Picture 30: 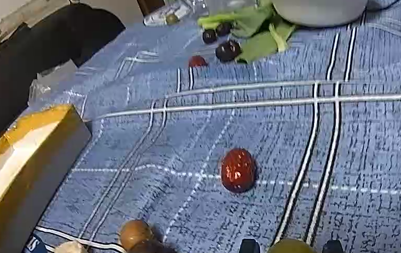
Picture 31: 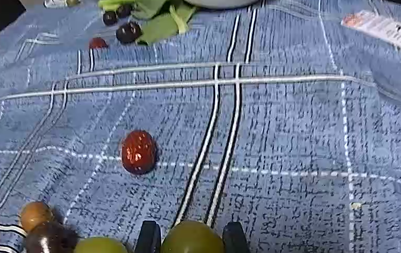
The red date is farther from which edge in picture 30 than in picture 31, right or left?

left

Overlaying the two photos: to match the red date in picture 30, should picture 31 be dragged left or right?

right

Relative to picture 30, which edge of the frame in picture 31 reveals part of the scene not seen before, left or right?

right

